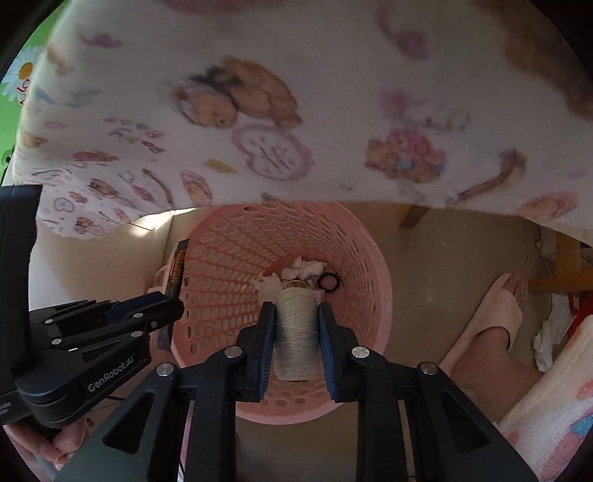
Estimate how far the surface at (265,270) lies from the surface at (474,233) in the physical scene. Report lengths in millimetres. 412
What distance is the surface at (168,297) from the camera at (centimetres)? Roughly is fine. 16
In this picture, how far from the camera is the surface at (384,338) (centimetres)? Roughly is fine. 17
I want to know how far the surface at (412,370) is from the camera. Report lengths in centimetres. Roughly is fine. 7
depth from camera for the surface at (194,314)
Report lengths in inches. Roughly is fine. 10
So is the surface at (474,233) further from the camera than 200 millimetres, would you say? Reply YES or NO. YES
